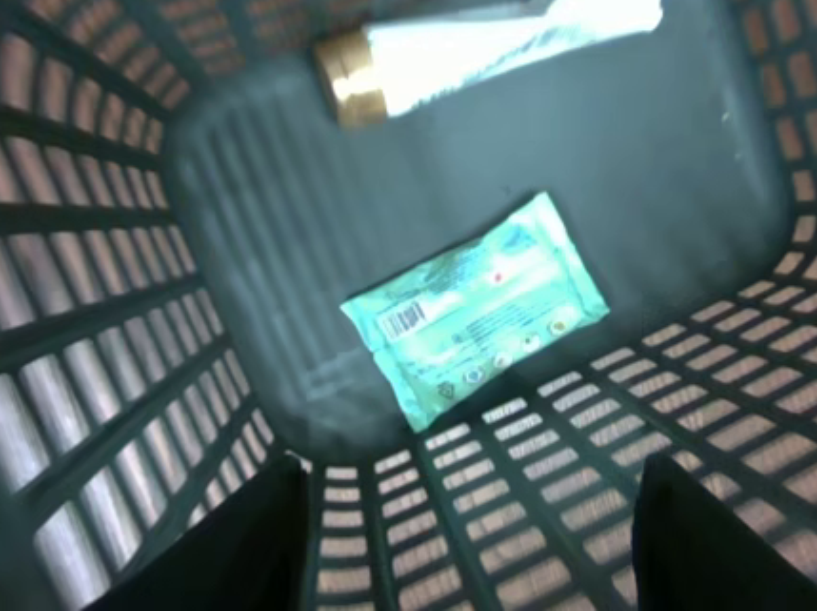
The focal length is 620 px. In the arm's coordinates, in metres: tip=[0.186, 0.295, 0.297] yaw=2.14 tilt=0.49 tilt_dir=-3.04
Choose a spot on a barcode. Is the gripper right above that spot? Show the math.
Barcode: pixel (406, 318)
Going straight down, the gripper lands at: (352, 317)
Error right in the picture ≈ 0.031 m
Error up in the picture ≈ -0.001 m
Picture right, in the arm's axes = (cos(yaw), sin(yaw)) = (cos(2.14), sin(2.14)) = (-0.539, 0.842)
Picture up, in the arm's axes = (-sin(yaw), cos(yaw)) = (-0.842, -0.539)
Move = error right * picture right + error up * picture up = 0.031 * (-0.539, 0.842) + (-0.001) * (-0.842, -0.539) = (-0.016, 0.027) m
Target = tip + move = (0.186, 0.295) + (-0.016, 0.027) = (0.170, 0.322) m
Distance to move = sqrt((-0.016)^2 + 0.027^2) = 0.031 m
Lined up (within 0.02 m)? 0.031 >= 0.02, so no
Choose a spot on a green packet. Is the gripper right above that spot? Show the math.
Green packet: pixel (473, 309)
Going straight down, the gripper lands at: (352, 317)
Error right in the picture ≈ 0.069 m
Error up in the picture ≈ 0.004 m
Picture right, in the arm's axes = (cos(yaw), sin(yaw)) = (cos(2.14), sin(2.14)) = (-0.539, 0.842)
Picture up, in the arm's axes = (-sin(yaw), cos(yaw)) = (-0.842, -0.539)
Move = error right * picture right + error up * picture up = 0.069 * (-0.539, 0.842) + 0.004 * (-0.842, -0.539) = (-0.041, 0.056) m
Target = tip + move = (0.186, 0.295) + (-0.041, 0.056) = (0.145, 0.351) m
Distance to move = sqrt((-0.041)^2 + 0.056^2) = 0.069 m
Lined up (within 0.02 m)? 0.069 >= 0.02, so no
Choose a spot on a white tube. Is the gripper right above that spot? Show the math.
White tube: pixel (402, 61)
Going straight down, the gripper lands at: (352, 317)
Error right in the picture ≈ 0.022 m
Error up in the picture ≈ 0.134 m
Picture right, in the arm's axes = (cos(yaw), sin(yaw)) = (cos(2.14), sin(2.14)) = (-0.539, 0.842)
Picture up, in the arm's axes = (-sin(yaw), cos(yaw)) = (-0.842, -0.539)
Move = error right * picture right + error up * picture up = 0.022 * (-0.539, 0.842) + 0.134 * (-0.842, -0.539) = (-0.125, -0.054) m
Target = tip + move = (0.186, 0.295) + (-0.125, -0.054) = (0.061, 0.241) m
Distance to move = sqrt((-0.125)^2 + (-0.054)^2) = 0.136 m
Lined up (within 0.02 m)? 0.136 >= 0.02, so no
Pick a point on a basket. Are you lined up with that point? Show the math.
Basket: pixel (126, 214)
Going straight down, the gripper lands at: (352, 317)
Error right in the picture ≈ -0.100 m
Error up in the picture ≈ 0.053 m
Picture right, in the arm's axes = (cos(yaw), sin(yaw)) = (cos(2.14), sin(2.14)) = (-0.539, 0.842)
Picture up, in the arm's axes = (-sin(yaw), cos(yaw)) = (-0.842, -0.539)
Move = error right * picture right + error up * picture up = -0.100 * (-0.539, 0.842) + 0.053 * (-0.842, -0.539) = (0.009, -0.113) m
Target = tip + move = (0.186, 0.295) + (0.009, -0.113) = (0.195, 0.182) m
Distance to move = sqrt(0.009^2 + (-0.113)^2) = 0.113 m
Lined up (within 0.02 m)? 0.113 >= 0.02, so no
